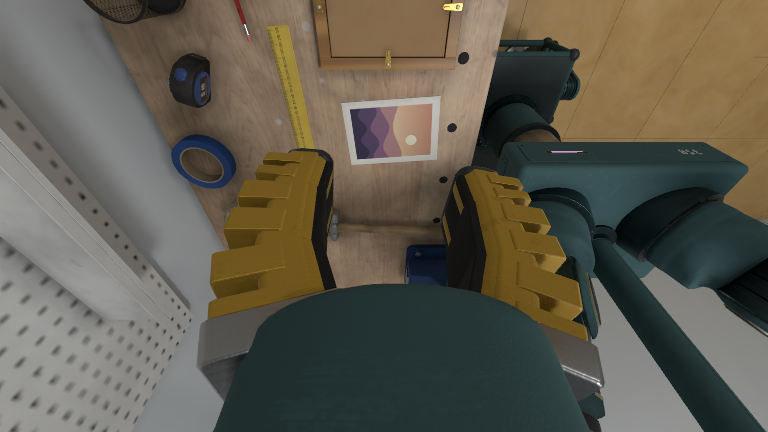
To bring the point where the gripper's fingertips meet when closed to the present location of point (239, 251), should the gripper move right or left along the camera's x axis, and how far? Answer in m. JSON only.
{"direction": "left", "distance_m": 0.038}

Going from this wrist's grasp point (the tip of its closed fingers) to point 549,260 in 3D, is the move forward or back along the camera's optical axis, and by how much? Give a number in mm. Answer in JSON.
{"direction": "back", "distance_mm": 36}

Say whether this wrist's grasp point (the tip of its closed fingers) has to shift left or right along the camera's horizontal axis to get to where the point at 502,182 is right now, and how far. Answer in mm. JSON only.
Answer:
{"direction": "right", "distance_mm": 42}

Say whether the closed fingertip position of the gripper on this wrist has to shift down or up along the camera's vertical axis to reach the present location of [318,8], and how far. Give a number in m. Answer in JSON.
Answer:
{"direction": "up", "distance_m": 0.294}

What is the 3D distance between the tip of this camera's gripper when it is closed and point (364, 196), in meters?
0.543

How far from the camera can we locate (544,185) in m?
0.480

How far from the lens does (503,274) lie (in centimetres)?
7.4

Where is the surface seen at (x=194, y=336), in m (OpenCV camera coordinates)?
(-0.438, 0.278, 0.657)

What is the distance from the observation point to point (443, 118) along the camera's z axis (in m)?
0.537

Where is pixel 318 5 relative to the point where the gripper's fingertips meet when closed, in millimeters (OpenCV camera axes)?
(-97, -296, 289)

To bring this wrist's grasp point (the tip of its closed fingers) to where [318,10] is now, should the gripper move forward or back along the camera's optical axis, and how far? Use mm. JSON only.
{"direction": "forward", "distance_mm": 294}

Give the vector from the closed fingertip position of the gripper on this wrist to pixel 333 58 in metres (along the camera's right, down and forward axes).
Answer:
(-0.084, -0.247, 0.337)

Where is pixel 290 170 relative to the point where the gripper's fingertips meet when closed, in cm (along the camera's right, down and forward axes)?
(-3.5, -1.0, -2.1)

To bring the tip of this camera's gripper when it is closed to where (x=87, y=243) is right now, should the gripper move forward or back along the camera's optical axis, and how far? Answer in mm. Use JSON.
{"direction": "forward", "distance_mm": 184}

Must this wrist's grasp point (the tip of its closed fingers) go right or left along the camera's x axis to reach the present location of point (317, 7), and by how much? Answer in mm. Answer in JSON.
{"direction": "left", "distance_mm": 99}

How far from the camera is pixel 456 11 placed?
41.6cm

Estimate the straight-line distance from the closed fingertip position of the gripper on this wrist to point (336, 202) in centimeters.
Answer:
56.3
